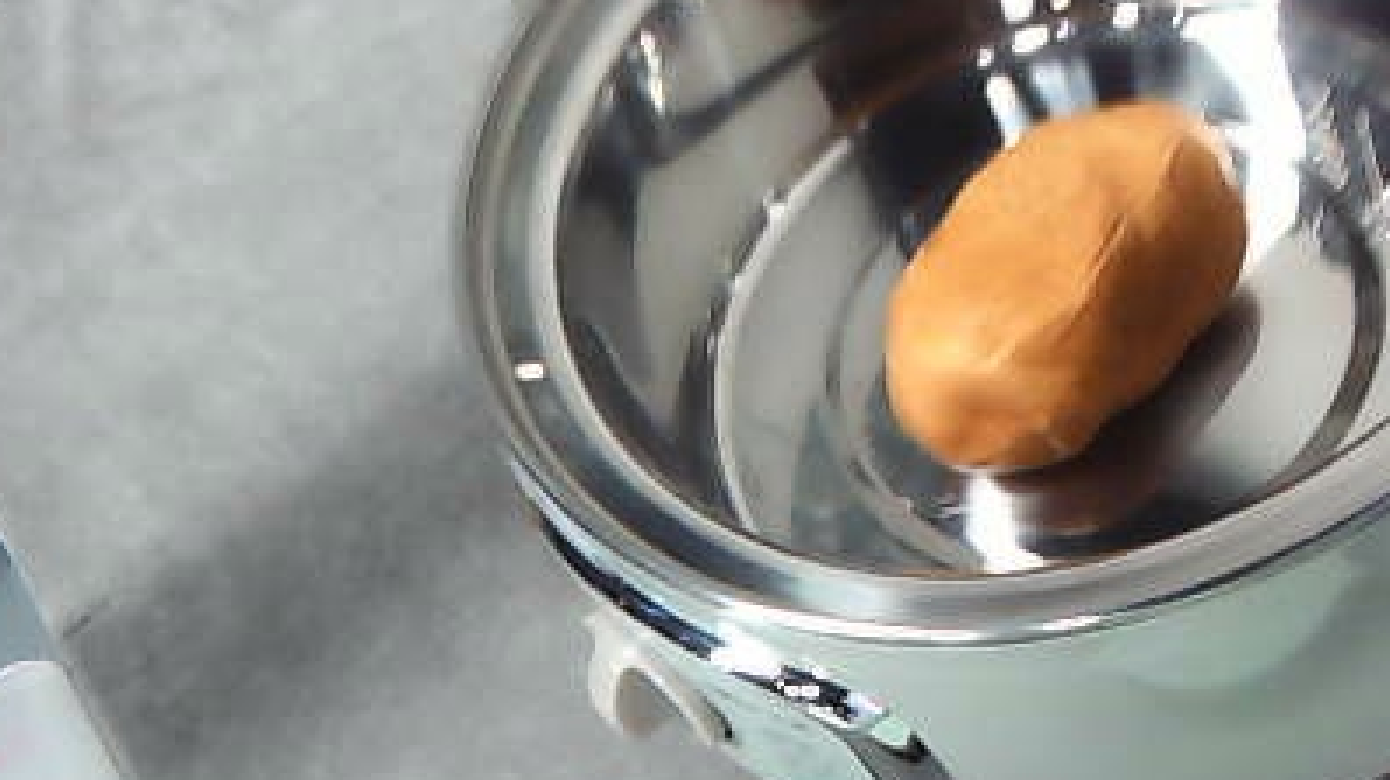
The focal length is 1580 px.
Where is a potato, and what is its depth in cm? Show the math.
Location: (1083, 257)
Opposite edges: (912, 435), (1214, 133)
Size in the image = sqrt((1214 - 912)^2 + (435 - 133)^2) = 427 px
Physical size ≈ 9.1 cm
Distance from the camera = focal length * physical size / size in the image = 1580 * 9.1 / 427 = 33.7 cm
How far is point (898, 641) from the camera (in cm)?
26.6
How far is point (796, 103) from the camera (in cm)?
41.1
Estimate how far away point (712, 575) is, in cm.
28.5
